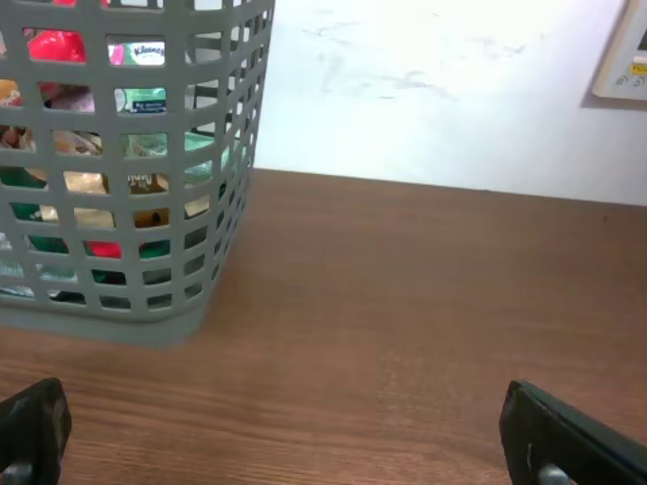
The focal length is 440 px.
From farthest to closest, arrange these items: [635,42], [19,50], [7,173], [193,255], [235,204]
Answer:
[635,42] > [235,204] > [193,255] > [7,173] > [19,50]

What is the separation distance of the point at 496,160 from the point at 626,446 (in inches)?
23.53

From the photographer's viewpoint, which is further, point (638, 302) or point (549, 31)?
point (549, 31)

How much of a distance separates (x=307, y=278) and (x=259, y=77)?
7.25 inches

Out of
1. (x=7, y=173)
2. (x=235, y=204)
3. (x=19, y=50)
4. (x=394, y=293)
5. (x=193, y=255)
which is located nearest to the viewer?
(x=19, y=50)

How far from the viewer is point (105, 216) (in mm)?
249

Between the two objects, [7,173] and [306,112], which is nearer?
[7,173]

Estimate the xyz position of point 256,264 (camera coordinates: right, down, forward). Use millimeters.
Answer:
(-66, 22, 423)

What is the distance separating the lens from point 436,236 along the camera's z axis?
511 millimetres

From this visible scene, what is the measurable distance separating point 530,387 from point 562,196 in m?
0.636

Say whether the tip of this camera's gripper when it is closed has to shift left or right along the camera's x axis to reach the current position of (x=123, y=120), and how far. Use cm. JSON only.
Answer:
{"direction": "left", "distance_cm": 9.0}

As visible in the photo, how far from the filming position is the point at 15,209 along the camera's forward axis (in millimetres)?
240

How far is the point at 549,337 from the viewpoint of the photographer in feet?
1.265

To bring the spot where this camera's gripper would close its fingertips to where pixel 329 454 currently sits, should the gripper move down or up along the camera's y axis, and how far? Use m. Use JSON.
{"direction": "down", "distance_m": 0.095}

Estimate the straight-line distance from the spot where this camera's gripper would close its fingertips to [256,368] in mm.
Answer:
232

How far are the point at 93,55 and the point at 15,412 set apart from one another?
166 mm

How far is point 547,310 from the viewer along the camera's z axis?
0.419 m

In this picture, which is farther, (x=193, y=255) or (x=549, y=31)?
(x=549, y=31)

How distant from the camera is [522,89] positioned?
0.567m

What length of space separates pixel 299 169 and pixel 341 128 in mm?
83

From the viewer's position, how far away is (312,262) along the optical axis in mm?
439

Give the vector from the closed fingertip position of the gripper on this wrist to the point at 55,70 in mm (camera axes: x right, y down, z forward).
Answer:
(-112, -112, 91)

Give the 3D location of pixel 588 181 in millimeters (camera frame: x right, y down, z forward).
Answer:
(364, -85, 633)

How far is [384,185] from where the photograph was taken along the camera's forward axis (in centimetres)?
61.8

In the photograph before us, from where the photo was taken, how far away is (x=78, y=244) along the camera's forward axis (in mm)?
250

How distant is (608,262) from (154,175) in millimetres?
491

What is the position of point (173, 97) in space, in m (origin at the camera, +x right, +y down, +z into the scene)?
(-0.075, -0.072, 0.212)
